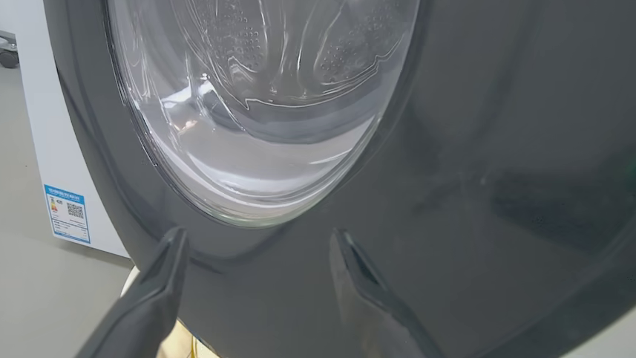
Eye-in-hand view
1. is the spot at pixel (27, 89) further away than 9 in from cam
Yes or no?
yes
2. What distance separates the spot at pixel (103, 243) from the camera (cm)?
Its depth is about 54.4 cm.
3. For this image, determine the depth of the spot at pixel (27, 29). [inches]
About 14.0 in.
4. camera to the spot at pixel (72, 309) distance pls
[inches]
Estimated at 19.2 in.
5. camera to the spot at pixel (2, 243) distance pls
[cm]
53.0 cm, roughly.
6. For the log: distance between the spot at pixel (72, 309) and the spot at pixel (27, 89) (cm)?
Close to 32.1 cm.
